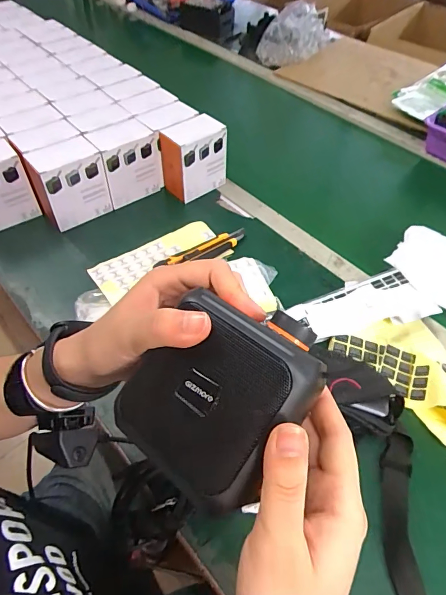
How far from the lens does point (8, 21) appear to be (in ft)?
2.930

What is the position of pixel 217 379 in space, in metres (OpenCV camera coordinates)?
(-0.003, 0.040, 0.186)

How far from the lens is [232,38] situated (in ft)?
4.108

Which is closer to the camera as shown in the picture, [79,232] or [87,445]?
[87,445]

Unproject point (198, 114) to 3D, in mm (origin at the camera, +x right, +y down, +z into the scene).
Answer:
(-44, -321, 666)

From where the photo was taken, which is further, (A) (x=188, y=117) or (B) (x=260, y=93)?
(B) (x=260, y=93)

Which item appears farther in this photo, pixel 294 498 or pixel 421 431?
pixel 421 431

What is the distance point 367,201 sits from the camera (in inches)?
39.73

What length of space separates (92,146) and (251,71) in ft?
2.461

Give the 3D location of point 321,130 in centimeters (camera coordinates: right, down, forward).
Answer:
(26.8, -45.5, 103.6)

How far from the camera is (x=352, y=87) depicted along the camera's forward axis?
1.004 meters

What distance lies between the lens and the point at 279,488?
0.531 ft

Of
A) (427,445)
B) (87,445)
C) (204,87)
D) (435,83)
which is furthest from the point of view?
(204,87)

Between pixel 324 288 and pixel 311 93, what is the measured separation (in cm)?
69.4

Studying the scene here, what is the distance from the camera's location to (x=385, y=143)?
0.904 meters

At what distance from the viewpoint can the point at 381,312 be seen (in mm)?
499

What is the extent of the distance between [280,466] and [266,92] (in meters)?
1.196

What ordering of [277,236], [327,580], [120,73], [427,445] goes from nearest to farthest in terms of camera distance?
1. [327,580]
2. [427,445]
3. [277,236]
4. [120,73]

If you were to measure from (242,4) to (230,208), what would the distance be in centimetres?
114.2

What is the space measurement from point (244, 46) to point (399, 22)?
920 mm

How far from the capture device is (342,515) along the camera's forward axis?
169 millimetres

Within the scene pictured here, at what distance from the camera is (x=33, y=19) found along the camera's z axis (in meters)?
0.944

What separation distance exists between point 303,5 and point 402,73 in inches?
13.41
